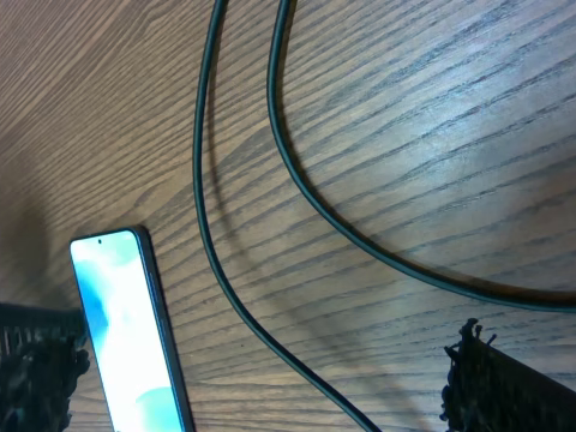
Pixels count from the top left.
So how far away from us is the spot at 0,165 in this picture? Answer in a sentence.
Relative to the camera, the spot at 0,165 sits at a depth of 30.4 cm.
Quick one: depth of the spot at 71,23? Tell me briefly.
The depth of the spot at 71,23 is 23.9 cm.
Which of the spot at 119,295 and the spot at 276,297 is at the front, depth-wise? Answer in a sentence.
Between the spot at 119,295 and the spot at 276,297, the one closer to the camera is the spot at 276,297.
distance camera the spot at 541,397
Tell me briefly.
The spot at 541,397 sits 6.8 cm from the camera.
Does the spot at 277,28 lie beyond 40 cm of the camera? (Y/N)
N
